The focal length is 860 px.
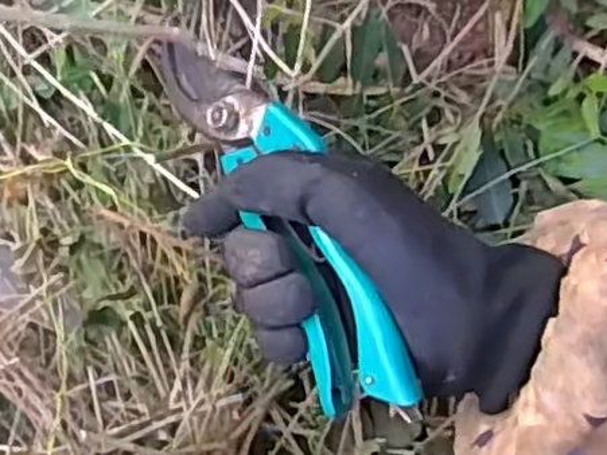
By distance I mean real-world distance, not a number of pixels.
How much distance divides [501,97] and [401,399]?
1.781 ft

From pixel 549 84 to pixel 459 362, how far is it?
1.776ft

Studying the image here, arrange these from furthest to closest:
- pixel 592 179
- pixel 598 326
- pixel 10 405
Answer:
1. pixel 592 179
2. pixel 10 405
3. pixel 598 326

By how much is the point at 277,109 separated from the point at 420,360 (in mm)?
118

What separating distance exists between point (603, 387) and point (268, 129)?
0.166 m

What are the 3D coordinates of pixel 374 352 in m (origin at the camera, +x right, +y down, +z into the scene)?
(0.027, 0.047, 0.324)

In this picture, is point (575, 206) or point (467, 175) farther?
point (467, 175)

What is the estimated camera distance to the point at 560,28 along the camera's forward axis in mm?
830

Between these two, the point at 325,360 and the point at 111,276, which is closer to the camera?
the point at 325,360

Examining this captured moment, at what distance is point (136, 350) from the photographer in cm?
71.0

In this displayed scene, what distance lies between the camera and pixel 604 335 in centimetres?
28.6

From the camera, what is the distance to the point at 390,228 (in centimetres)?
30.9

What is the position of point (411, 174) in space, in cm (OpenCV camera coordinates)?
(10.2, -5.0, 80.8)

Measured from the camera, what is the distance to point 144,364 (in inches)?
27.69

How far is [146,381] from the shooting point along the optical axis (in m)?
0.703

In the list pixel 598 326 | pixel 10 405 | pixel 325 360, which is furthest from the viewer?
pixel 10 405

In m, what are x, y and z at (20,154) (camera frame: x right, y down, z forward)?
(-0.249, -0.065, 0.752)

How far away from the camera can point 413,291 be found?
0.314 m

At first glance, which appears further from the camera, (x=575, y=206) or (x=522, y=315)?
(x=575, y=206)

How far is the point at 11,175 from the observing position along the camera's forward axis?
2.186 feet

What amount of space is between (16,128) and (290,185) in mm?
503

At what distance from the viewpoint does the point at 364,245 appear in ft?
1.036

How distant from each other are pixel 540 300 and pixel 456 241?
36 millimetres
